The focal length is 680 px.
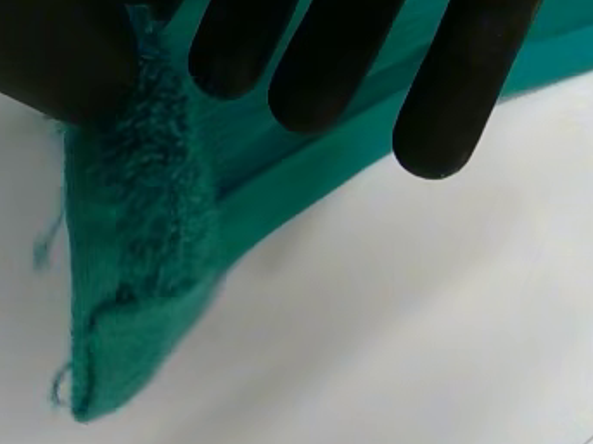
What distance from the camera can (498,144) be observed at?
0.825 ft

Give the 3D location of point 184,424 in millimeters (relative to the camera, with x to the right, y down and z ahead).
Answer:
(-32, 57, 197)

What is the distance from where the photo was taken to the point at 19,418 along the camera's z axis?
18.0 centimetres

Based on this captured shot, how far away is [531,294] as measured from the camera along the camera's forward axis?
0.823ft

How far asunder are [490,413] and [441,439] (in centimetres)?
2.0

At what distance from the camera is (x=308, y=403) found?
21.3cm

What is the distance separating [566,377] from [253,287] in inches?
4.72

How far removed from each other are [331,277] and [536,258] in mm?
81

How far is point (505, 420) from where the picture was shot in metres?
0.24

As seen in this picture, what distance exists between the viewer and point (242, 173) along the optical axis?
0.679ft

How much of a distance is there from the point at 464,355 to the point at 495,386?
16 mm

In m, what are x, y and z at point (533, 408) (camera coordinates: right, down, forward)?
(0.079, 0.062, 0.246)

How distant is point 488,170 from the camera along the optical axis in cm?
24.9

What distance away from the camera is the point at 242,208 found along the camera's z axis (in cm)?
20.6

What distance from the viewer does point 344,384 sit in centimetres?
21.8

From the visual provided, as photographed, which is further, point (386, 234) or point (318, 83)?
point (386, 234)

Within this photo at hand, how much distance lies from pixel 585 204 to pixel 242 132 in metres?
0.14

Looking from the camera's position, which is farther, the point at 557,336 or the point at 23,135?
the point at 557,336

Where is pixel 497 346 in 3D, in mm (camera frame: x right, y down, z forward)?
(67, 41, 243)

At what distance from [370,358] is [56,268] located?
0.331 ft
